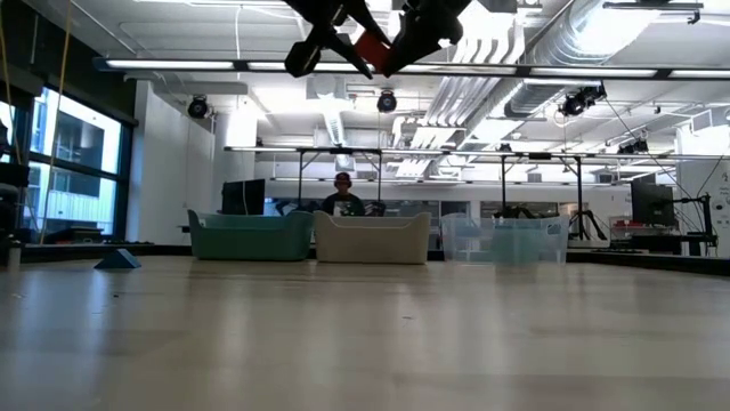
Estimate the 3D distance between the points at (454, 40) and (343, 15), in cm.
21.4
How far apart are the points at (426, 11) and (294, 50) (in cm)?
18.5
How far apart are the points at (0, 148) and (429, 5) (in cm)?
49.1
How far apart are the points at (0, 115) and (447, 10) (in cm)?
49.0
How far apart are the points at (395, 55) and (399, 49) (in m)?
0.009
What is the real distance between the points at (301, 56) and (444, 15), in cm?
19.1
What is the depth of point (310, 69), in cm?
54.8
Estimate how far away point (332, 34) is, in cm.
46.9
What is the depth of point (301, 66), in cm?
49.4
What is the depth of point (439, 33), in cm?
40.2
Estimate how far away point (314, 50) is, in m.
0.507
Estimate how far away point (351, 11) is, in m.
0.454
